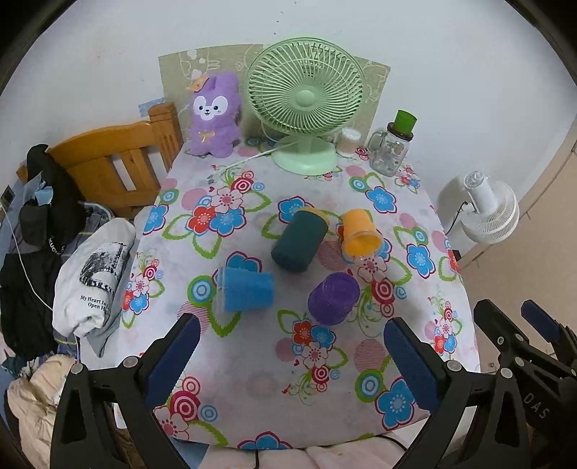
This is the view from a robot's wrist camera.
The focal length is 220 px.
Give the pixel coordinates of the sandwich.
can't see any sandwich

